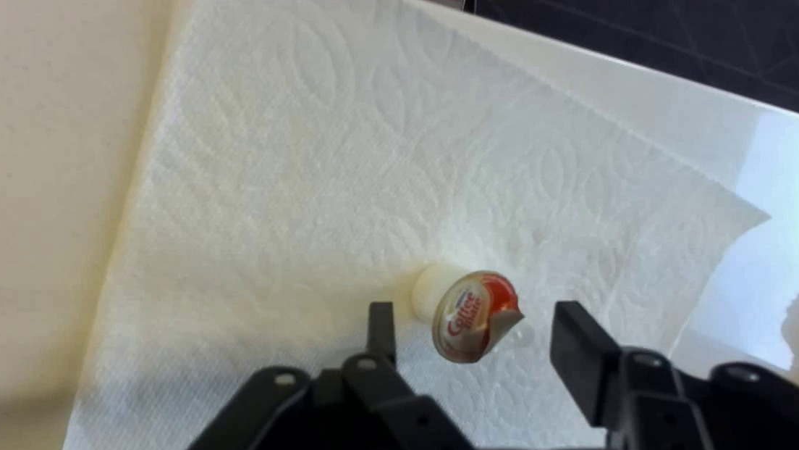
1 cm of clearance, enough for the milk? Return a boolean. Answer: false
What depth does the camera see the milk at? Report lengths in cm. Answer: 17.1 cm
